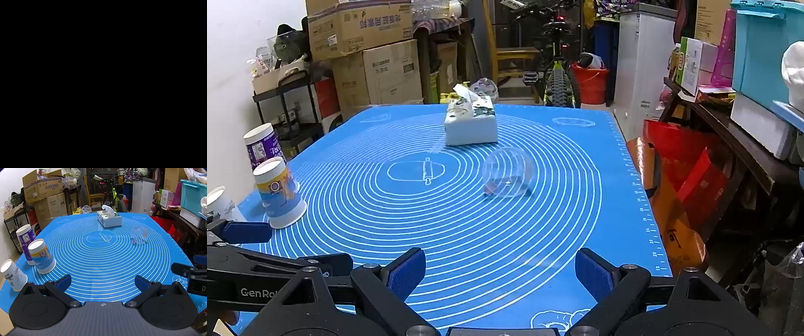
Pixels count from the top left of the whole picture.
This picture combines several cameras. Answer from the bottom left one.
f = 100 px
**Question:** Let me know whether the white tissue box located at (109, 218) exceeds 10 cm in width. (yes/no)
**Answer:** no

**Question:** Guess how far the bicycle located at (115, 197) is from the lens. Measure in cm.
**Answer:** approx. 112.2 cm

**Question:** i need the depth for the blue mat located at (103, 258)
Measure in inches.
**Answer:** approx. 11.3 in

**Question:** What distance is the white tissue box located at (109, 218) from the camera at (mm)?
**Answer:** approx. 420 mm

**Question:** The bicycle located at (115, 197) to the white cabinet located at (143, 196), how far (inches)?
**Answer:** approx. 20.1 in

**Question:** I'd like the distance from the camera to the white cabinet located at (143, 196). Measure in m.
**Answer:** approx. 1.236 m

